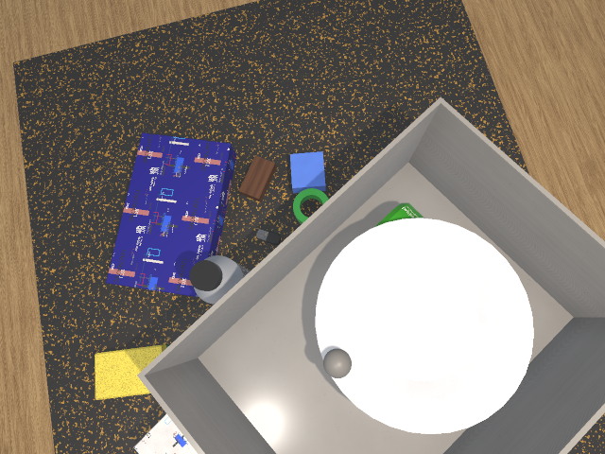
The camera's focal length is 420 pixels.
In this image, the depth of the plug at 269,236 is roughly 0.56m.
The camera's distance to the ball at 337,363 comes out to 0.44m.
The distance between the lens and the surface at 561,21 is 1.53m.
Between the bottle at 216,277 and the box at 172,212, the more distant from the lens is the box.
The distance from the camera to the surface at 17,36 is 1.63m.
Of the surface at 470,255 and the surface at 511,257, the one nearer the lens is the surface at 470,255.
The surface at 195,150 lies at roughly 0.57m from the camera.
Looking at the surface at 216,232 and the surface at 406,351, what sits nearer the lens is the surface at 406,351.
